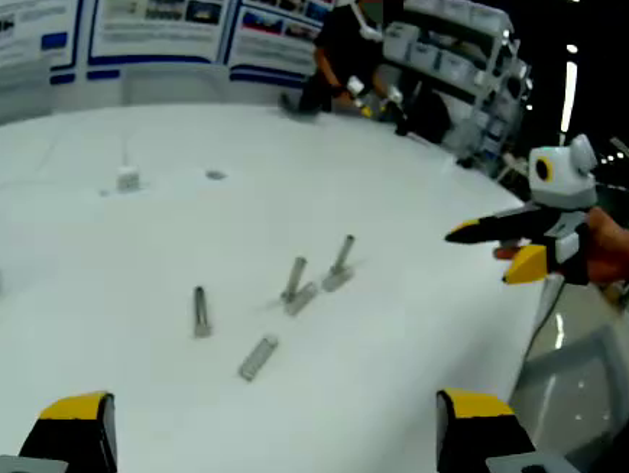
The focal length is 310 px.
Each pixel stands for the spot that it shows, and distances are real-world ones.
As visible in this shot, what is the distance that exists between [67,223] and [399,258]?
0.51 metres

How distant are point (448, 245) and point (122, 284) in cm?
59.0

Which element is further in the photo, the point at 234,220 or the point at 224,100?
the point at 224,100

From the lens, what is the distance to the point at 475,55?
9.381 ft

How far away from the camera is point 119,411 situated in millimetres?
176

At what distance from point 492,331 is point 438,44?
12.968 ft

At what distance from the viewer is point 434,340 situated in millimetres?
362

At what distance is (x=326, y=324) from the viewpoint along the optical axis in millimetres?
331

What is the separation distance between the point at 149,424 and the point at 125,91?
1.01 m

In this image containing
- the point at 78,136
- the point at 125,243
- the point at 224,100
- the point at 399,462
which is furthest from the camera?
the point at 224,100

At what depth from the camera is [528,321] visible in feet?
1.56

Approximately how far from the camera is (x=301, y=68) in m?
2.47

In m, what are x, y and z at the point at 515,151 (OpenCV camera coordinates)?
(3.915, -1.655, 4.831)

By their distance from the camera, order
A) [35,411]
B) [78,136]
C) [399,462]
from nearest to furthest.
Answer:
1. [35,411]
2. [399,462]
3. [78,136]

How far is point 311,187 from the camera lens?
0.62 metres

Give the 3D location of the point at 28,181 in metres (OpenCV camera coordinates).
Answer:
(-0.492, -0.108, 0.356)

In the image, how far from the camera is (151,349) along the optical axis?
0.23 m

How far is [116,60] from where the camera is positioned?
4.683ft

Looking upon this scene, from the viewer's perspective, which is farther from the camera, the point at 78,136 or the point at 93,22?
the point at 93,22

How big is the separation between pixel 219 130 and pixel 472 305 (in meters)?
0.72

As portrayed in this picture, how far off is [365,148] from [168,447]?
1029 mm

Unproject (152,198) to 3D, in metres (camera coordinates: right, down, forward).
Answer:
(-0.247, -0.061, 0.424)

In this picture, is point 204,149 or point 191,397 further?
point 204,149
